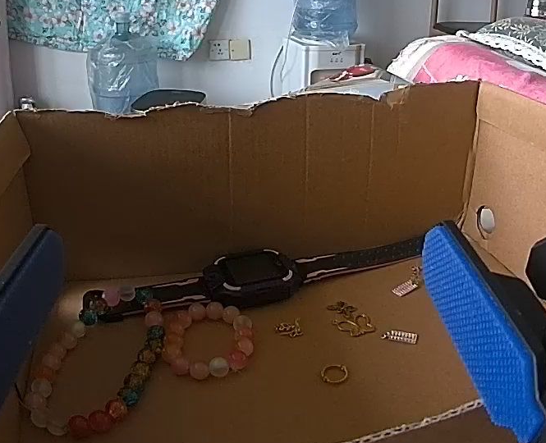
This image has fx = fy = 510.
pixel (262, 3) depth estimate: 88 inches
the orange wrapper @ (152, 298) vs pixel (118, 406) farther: no orange wrapper in this image
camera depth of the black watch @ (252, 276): 11 inches
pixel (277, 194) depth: 12 inches
